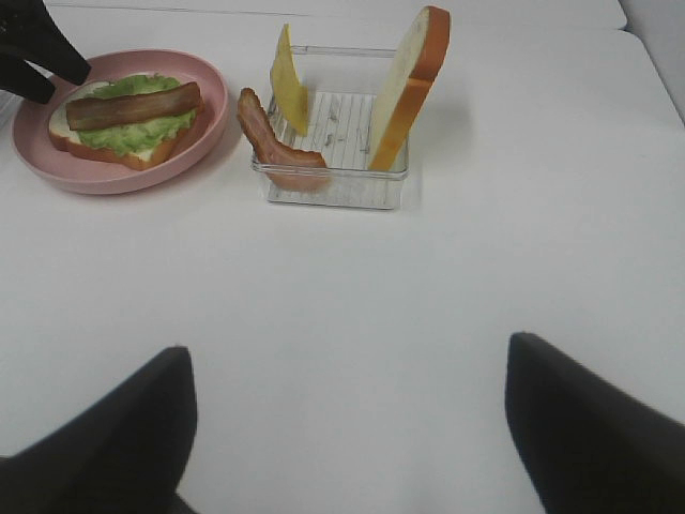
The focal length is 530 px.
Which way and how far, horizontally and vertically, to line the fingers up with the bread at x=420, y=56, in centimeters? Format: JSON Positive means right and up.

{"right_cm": 6.7, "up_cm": 5.5}

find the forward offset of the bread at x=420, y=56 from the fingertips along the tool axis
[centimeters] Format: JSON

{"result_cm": 33.7}

